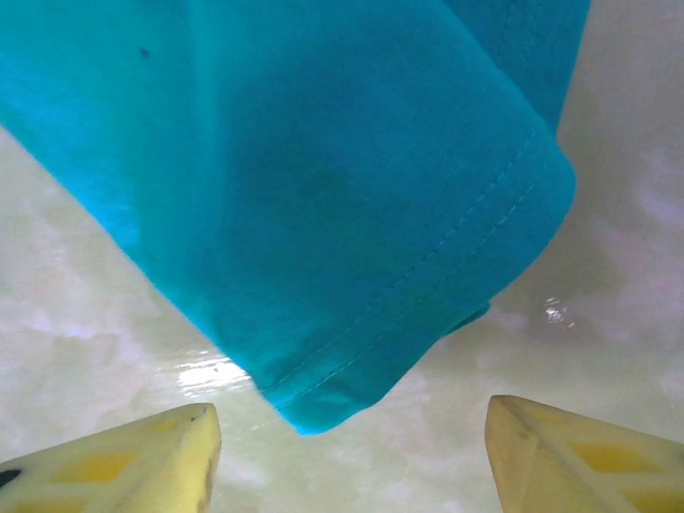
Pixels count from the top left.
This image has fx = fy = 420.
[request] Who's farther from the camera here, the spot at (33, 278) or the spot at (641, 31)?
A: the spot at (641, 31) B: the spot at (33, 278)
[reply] B
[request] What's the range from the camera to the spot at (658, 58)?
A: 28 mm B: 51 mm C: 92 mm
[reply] C
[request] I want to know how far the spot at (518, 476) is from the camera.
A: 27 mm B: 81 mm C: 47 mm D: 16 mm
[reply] B
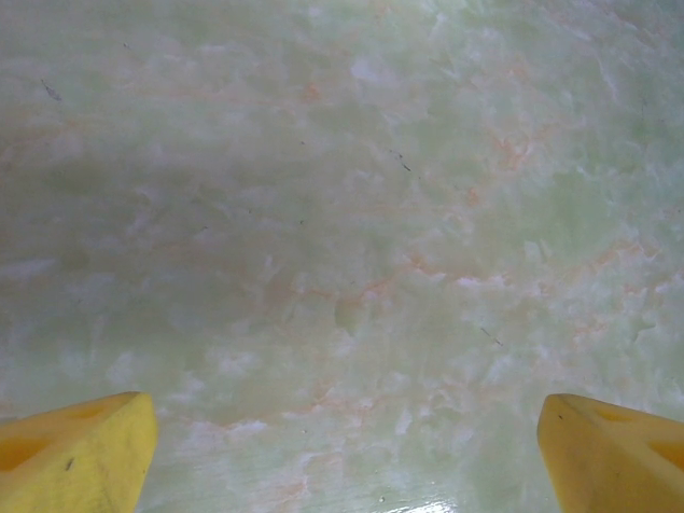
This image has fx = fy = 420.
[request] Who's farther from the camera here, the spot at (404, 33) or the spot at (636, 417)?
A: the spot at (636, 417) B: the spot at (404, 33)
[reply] B
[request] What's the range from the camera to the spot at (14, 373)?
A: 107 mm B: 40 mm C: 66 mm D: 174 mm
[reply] D
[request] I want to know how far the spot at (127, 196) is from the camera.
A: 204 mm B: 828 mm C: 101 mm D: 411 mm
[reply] A
